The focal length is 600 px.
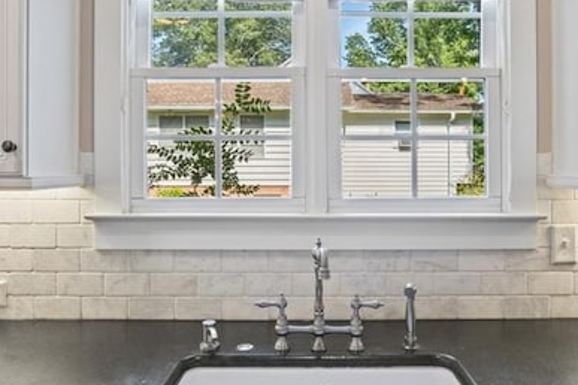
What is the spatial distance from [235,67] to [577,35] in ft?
3.61

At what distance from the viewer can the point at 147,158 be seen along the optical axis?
2.09 meters

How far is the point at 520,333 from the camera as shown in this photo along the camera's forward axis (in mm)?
1868

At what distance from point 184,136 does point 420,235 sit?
0.87m

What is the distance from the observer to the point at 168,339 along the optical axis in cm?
185

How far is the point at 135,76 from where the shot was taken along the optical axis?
80.7 inches

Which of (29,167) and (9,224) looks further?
(9,224)

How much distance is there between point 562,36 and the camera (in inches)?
74.5

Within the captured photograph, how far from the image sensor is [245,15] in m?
2.05

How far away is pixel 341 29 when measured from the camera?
2.04 metres

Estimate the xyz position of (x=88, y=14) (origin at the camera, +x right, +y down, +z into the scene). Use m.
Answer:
(-0.67, -0.60, 1.99)

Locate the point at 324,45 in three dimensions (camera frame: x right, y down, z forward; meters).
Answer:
(0.12, -0.49, 1.98)

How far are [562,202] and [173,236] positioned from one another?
51.1 inches

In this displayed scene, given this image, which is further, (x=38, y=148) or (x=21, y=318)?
(x=21, y=318)

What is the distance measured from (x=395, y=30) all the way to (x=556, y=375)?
119 cm

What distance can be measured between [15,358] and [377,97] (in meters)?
1.35

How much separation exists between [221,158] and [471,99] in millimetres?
888

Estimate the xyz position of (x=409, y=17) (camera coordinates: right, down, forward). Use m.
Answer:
(0.42, -0.61, 2.03)

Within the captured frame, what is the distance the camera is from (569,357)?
5.41 ft

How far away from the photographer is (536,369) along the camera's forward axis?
1556 millimetres
